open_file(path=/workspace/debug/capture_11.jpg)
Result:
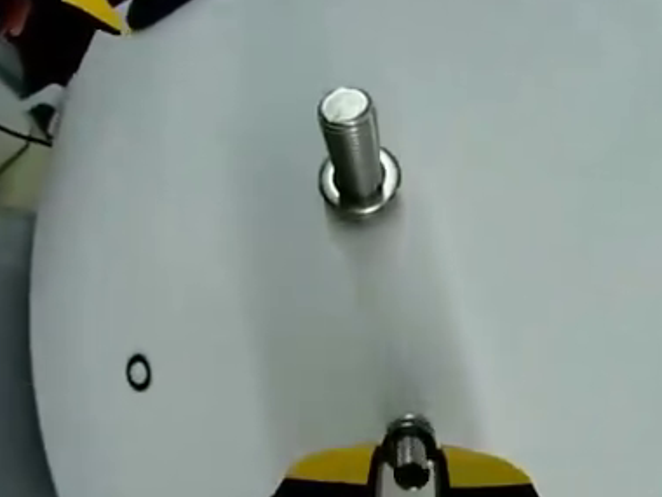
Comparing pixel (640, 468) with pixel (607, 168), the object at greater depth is pixel (607, 168).
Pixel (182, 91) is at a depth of 22.7 centimetres.
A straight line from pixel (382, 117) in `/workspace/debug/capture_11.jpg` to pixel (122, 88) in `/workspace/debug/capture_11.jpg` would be 21.8 centimetres long.
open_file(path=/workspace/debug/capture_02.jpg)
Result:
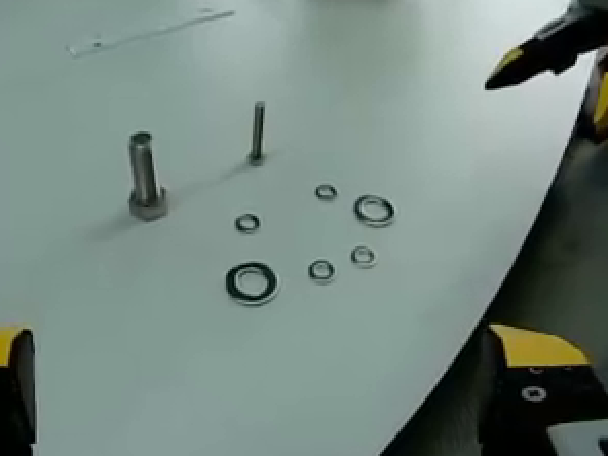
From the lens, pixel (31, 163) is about 34.6 centimetres away.
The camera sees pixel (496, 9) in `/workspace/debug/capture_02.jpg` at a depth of 97.1 centimetres.
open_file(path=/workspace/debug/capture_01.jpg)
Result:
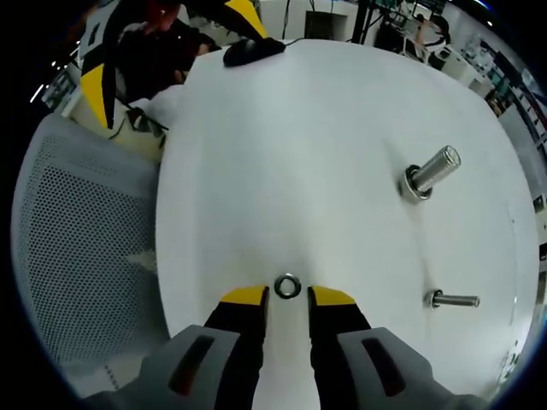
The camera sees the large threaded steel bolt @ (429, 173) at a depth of 10.6 centimetres.
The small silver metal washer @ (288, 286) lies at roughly 12.3 centimetres from the camera.
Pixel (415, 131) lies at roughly 16.7 centimetres from the camera.
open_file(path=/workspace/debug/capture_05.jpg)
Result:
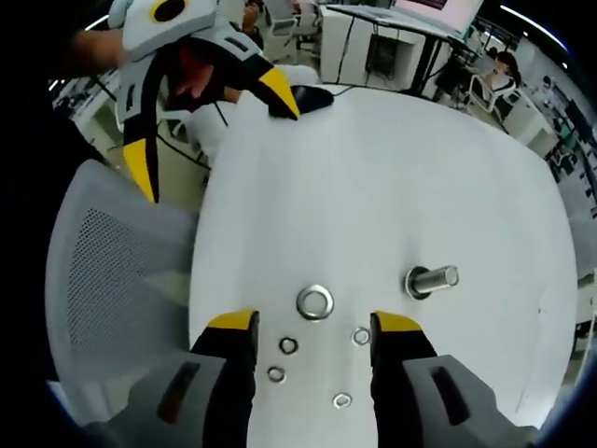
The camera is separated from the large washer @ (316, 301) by 18.3 centimetres.
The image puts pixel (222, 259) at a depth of 20.0 centimetres.
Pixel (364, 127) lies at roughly 26.6 centimetres from the camera.
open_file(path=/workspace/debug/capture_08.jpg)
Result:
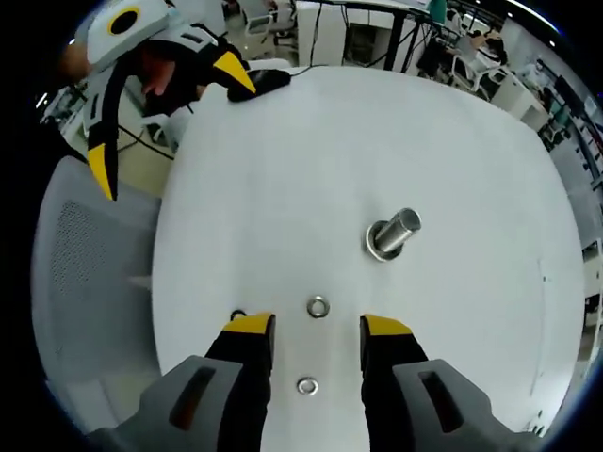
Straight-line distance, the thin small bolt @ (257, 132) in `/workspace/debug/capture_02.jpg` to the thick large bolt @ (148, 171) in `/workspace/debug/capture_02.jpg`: 11.2 centimetres.
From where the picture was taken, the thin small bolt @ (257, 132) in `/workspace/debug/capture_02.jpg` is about 37.3 centimetres away.
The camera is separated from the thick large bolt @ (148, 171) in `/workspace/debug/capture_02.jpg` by 30.0 centimetres.
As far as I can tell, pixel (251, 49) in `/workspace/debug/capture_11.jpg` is 22.8 centimetres from the camera.
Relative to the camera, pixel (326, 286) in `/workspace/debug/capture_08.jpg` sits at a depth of 16.8 centimetres.
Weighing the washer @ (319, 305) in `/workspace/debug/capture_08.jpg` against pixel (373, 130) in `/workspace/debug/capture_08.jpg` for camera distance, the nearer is the washer @ (319, 305) in `/workspace/debug/capture_08.jpg`.
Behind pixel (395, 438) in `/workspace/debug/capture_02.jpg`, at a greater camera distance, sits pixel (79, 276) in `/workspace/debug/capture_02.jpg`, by 4.4 centimetres.
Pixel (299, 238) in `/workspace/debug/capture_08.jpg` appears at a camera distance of 18.3 centimetres.
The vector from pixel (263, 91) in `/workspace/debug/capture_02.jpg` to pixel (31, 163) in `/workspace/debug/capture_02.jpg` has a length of 27.4 centimetres.
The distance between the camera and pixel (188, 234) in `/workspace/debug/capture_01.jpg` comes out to 13.8 centimetres.
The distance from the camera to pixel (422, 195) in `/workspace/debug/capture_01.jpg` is 12.4 centimetres.
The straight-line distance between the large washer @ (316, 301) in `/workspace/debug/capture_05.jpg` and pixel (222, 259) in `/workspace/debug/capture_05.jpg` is 10.8 centimetres.
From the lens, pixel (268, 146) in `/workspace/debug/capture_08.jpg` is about 22.3 centimetres away.
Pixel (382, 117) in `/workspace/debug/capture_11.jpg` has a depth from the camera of 18.8 centimetres.
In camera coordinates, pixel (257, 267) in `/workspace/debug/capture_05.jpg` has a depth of 19.6 centimetres.
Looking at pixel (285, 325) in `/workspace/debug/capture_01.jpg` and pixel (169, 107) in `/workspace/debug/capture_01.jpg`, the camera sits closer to pixel (285, 325) in `/workspace/debug/capture_01.jpg`.
